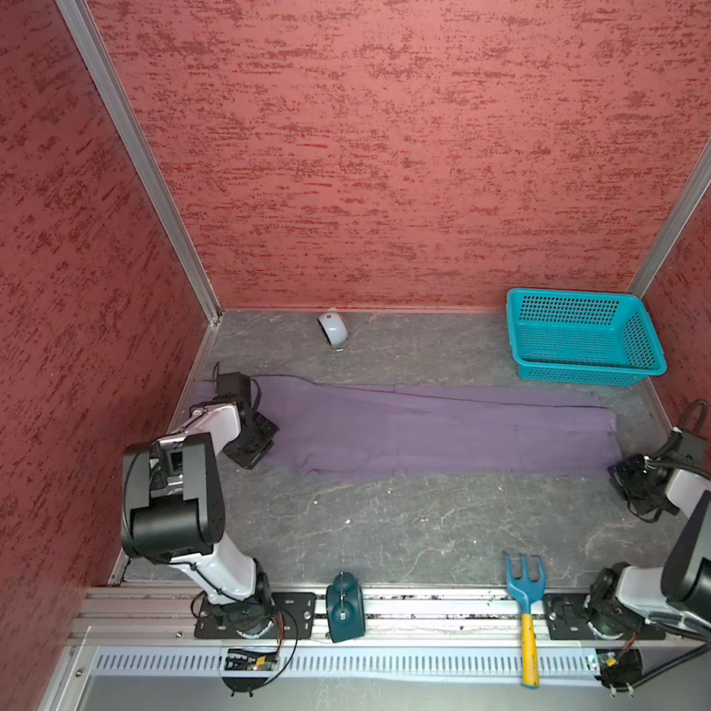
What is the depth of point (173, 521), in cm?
46.6
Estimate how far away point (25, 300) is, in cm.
64.5
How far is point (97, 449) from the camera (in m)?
0.793
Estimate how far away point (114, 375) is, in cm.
84.6
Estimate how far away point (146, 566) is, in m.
0.810
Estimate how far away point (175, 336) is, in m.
1.080
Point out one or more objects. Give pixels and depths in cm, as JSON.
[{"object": "white egg-shaped timer", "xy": [332, 324], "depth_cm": 108.9}]
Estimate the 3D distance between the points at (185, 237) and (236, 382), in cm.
49.8
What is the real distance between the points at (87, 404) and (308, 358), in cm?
48.7
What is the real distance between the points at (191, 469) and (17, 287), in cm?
42.4
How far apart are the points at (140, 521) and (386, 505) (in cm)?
50.8
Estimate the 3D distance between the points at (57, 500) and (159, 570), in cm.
22.3
